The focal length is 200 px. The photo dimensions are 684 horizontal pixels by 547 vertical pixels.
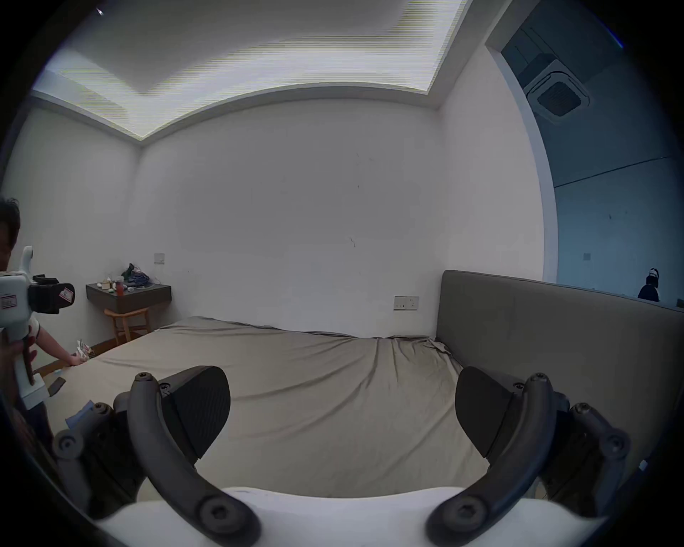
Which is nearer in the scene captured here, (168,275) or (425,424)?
(425,424)

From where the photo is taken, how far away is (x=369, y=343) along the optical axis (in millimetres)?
1268

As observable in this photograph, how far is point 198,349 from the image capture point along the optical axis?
0.923 m

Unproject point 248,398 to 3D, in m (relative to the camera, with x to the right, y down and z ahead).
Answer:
(-0.359, 0.480, 0.636)

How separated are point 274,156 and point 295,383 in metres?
1.506

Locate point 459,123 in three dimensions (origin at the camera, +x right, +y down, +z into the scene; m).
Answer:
(0.809, -1.035, 0.983)

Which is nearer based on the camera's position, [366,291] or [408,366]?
[408,366]

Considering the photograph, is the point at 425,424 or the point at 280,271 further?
the point at 280,271

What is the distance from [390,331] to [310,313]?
0.583 metres

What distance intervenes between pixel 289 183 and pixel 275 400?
1328 mm

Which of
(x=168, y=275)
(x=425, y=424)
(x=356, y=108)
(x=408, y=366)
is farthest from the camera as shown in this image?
(x=168, y=275)

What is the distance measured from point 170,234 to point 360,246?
1714 millimetres

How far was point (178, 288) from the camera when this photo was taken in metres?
1.438

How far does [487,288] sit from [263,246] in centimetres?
139.4

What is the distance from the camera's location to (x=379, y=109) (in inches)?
48.91

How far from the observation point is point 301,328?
4.617 feet

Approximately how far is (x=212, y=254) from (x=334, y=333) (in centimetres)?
113.5

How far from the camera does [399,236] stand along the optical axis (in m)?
1.325

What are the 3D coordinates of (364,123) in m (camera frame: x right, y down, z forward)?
(0.175, -1.141, 1.263)

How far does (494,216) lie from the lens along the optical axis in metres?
0.809

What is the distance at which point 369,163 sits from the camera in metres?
1.292

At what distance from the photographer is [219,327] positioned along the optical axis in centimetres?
128.2

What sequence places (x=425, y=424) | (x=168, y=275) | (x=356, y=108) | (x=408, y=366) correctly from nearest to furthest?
(x=425, y=424), (x=408, y=366), (x=356, y=108), (x=168, y=275)
